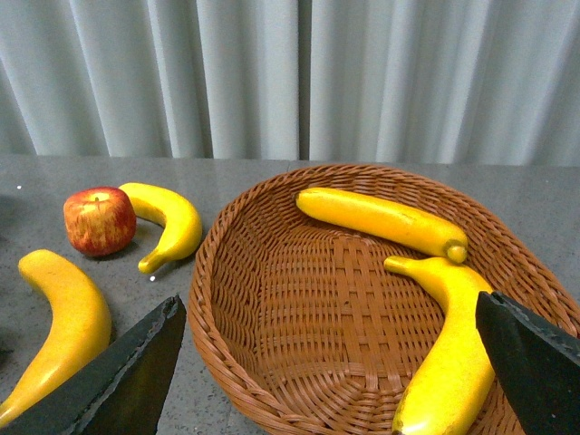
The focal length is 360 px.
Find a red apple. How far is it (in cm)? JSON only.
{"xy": [100, 213], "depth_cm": 35.7}
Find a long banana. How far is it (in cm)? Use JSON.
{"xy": [446, 393], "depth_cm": 18.8}
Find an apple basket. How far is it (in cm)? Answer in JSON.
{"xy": [311, 335], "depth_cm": 27.7}
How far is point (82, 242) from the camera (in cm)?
35.8
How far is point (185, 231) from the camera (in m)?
0.365
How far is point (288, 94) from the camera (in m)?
0.575
